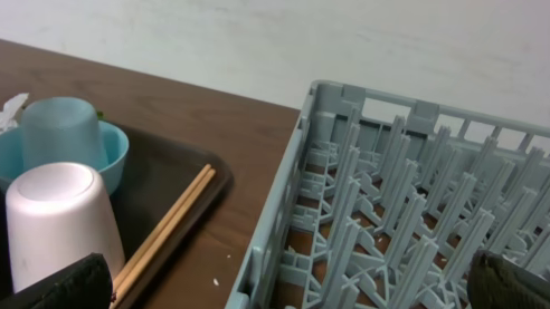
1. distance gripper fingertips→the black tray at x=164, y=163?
349 millimeters, roughly.
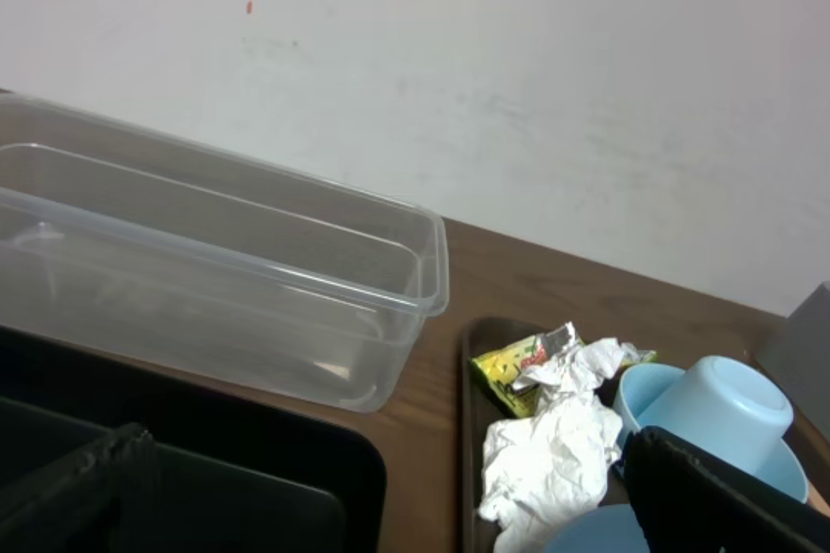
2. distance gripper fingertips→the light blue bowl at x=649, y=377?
312 millimeters, roughly.
